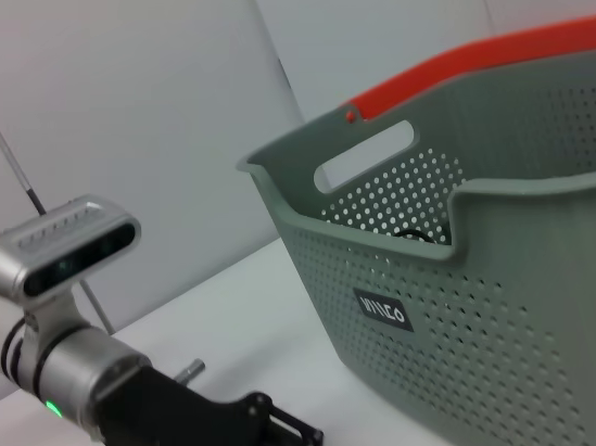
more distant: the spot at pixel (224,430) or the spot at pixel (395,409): The spot at pixel (395,409)
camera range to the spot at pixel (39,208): 82.9 cm
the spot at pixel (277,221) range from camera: 48.8 cm
